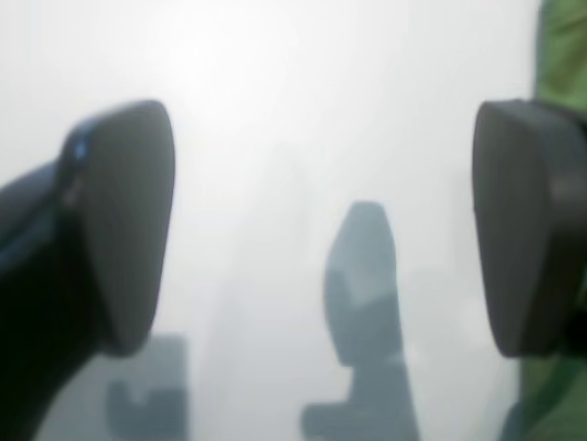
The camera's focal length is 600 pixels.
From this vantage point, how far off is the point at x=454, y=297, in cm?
20.3 cm.

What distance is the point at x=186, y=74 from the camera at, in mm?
186 mm.

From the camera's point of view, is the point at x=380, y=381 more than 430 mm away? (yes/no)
No.

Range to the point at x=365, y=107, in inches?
7.8 in.

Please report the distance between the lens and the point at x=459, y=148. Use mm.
203 mm.

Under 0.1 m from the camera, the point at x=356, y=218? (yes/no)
No.

